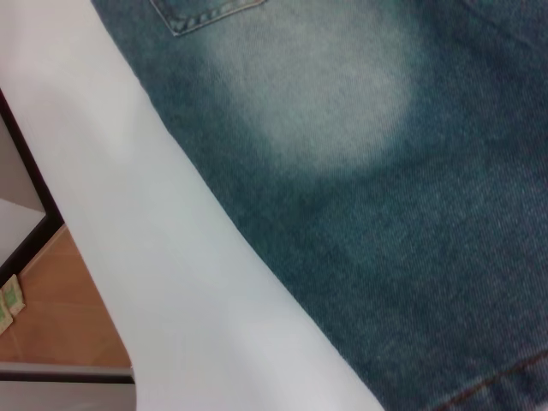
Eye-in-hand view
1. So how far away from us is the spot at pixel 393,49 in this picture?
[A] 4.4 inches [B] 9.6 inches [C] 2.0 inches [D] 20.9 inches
B
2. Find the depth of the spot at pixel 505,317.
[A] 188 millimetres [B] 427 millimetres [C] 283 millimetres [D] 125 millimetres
A
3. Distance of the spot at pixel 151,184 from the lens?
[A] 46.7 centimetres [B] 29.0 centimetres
B
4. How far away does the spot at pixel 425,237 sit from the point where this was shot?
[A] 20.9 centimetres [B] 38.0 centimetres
A
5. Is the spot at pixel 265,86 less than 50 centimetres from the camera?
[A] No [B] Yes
B
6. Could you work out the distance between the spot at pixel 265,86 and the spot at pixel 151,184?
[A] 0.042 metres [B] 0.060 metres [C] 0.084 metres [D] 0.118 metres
C
